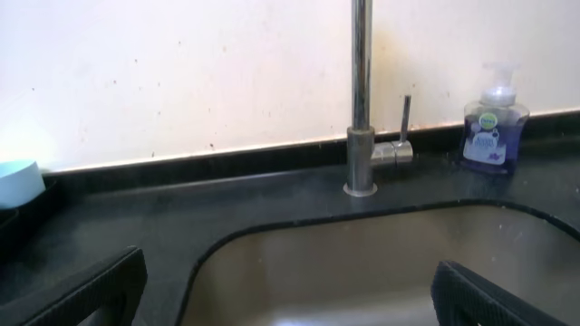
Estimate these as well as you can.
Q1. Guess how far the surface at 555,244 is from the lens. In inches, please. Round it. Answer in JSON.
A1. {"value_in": 13}

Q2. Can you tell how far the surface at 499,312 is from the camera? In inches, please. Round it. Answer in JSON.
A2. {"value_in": 3}

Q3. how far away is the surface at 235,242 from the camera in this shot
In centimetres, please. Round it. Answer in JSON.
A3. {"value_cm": 37}

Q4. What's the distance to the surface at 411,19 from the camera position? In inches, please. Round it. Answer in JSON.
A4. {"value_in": 18}

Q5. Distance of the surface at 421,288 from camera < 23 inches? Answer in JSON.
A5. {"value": true}

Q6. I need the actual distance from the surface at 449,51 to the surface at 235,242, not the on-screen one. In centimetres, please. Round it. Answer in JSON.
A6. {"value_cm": 46}

